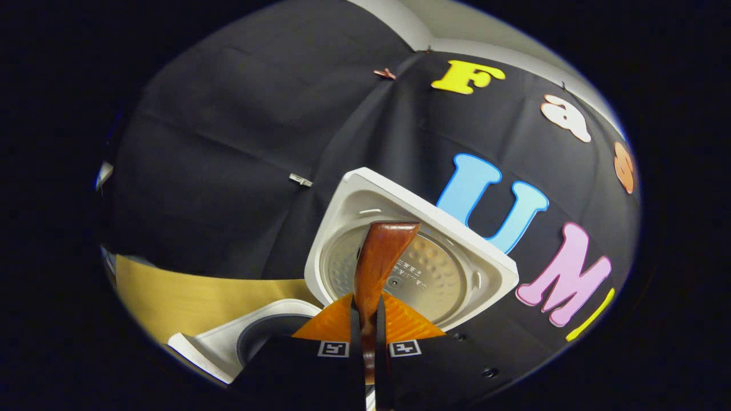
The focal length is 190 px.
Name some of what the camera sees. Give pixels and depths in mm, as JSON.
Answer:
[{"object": "wooden spoon", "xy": [380, 256], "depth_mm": 97}]

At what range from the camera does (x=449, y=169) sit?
1.623 feet

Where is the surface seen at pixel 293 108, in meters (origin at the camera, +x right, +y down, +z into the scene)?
(-0.302, -0.483, 0.609)

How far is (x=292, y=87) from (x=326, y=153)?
1.325 ft

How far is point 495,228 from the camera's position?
0.42 meters

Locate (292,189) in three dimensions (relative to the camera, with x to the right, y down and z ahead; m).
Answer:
(-0.299, -0.092, 0.694)

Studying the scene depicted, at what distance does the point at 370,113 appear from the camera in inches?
23.09

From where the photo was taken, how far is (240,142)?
1.915 feet

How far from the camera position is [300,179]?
0.67 metres

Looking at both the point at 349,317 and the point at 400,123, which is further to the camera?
the point at 400,123

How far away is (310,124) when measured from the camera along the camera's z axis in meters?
0.66

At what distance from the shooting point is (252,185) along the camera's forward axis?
2.130 feet

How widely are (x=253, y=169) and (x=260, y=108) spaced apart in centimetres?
30.4

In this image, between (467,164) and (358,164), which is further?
(358,164)

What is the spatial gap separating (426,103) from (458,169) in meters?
0.30

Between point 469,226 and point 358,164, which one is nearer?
point 469,226

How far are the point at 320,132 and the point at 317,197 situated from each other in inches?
12.18

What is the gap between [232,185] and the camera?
606 mm
